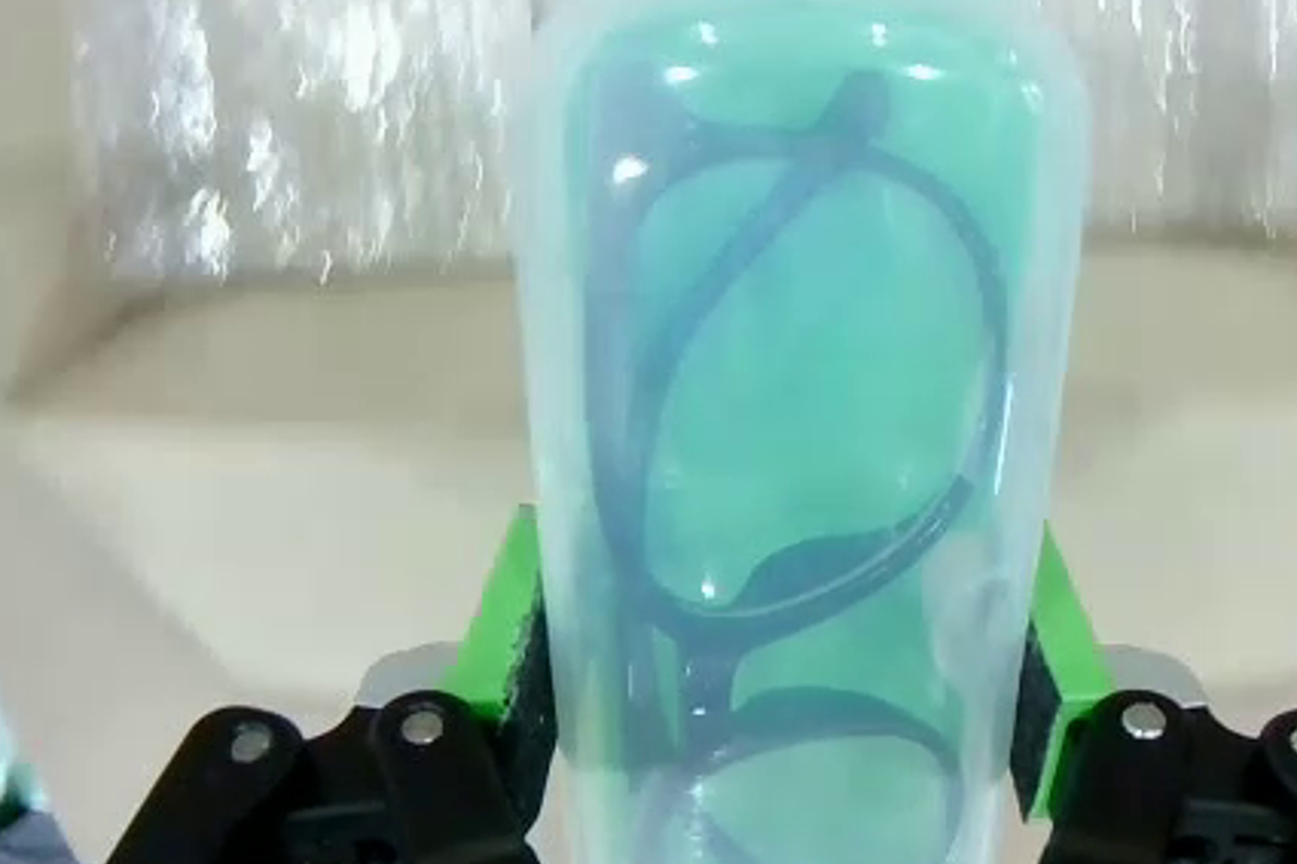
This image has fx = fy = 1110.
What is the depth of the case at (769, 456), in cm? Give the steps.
True size ≈ 6.0 cm
Endpoints: (537, 452), (1052, 462)
Size in pixels = √((1052 - 537)² + (462 - 452)²) = 515 px
Depth = focal length · true size / size in pixels = 1110 · 6.0 / 515 = 12.9 cm
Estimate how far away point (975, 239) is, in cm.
12.0
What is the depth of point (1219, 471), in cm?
20.3
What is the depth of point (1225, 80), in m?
0.261
